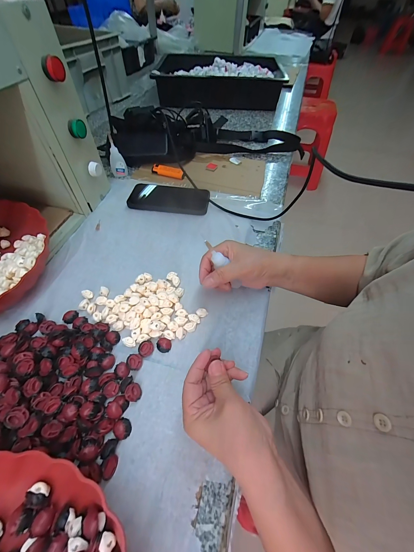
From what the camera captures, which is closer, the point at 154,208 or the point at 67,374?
the point at 67,374

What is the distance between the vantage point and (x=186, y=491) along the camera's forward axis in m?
0.22

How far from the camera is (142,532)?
209mm

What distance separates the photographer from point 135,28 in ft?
3.89

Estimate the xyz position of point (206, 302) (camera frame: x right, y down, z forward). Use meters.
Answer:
(-0.001, 0.040, 0.352)

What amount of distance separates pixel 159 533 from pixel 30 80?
21.05 inches

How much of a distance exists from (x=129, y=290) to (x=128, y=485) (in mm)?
226

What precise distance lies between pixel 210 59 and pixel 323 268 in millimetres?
1025

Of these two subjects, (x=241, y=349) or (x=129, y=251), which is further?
(x=129, y=251)

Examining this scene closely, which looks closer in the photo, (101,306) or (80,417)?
(80,417)

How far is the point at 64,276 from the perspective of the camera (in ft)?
1.21

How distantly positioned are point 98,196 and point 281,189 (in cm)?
41.0

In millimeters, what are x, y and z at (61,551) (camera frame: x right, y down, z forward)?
(-116, 220, 185)

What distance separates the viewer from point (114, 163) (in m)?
0.54

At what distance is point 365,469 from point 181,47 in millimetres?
1873

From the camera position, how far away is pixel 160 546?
0.20 m

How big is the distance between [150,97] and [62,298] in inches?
36.70

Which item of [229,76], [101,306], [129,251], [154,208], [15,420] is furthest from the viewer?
[229,76]

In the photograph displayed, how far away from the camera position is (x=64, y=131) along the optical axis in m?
0.38

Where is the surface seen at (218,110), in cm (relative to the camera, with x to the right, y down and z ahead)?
(4.2, -58.7, 82.2)

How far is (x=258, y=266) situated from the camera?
309 millimetres

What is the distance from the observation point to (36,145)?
1.162ft

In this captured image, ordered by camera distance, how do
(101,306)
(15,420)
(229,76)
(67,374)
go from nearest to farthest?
1. (15,420)
2. (67,374)
3. (101,306)
4. (229,76)
